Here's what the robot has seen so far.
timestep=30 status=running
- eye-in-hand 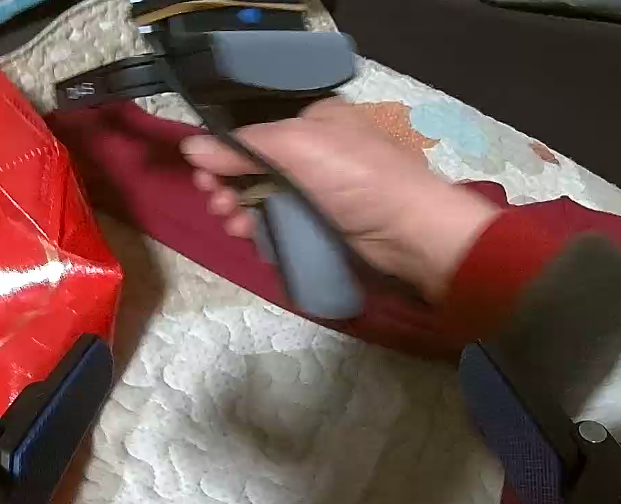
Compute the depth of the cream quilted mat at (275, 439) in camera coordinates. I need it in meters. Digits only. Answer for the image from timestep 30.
0.210
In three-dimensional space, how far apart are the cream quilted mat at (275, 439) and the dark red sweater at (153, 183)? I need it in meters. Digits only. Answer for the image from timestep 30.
0.185
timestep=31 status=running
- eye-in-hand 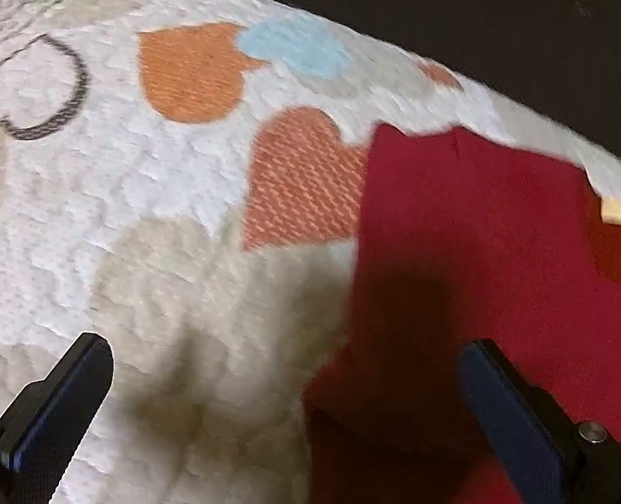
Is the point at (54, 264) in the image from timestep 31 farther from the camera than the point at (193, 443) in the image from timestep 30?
nope
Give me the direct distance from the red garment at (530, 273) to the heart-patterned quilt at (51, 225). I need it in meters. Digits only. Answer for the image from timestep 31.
0.250
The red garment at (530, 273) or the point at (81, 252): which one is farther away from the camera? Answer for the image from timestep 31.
red garment at (530, 273)
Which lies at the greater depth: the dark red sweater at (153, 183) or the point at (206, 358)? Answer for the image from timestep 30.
dark red sweater at (153, 183)
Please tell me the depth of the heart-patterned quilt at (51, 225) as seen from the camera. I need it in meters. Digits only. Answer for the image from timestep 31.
0.178
